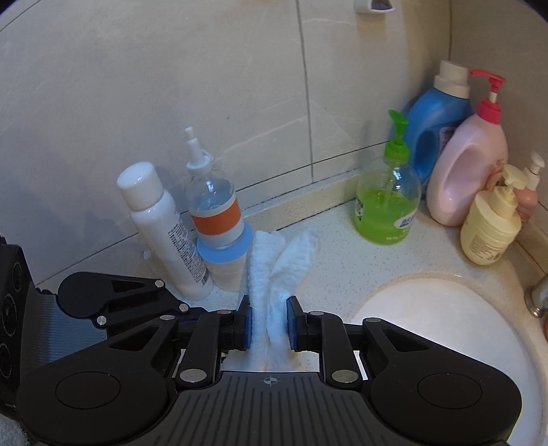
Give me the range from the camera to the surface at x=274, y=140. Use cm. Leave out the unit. 29.0
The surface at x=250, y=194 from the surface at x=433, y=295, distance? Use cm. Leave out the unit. 28.4
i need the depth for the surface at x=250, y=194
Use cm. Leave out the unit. 32.4
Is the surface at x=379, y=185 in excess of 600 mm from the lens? nope
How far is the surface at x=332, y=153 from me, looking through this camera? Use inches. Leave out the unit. 13.2
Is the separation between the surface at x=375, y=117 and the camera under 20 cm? nope
